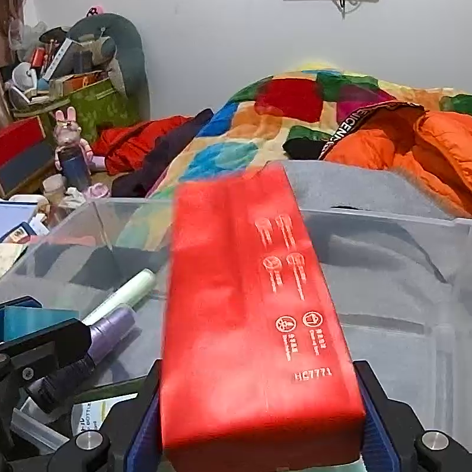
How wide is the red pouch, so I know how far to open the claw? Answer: About 5.3 centimeters.
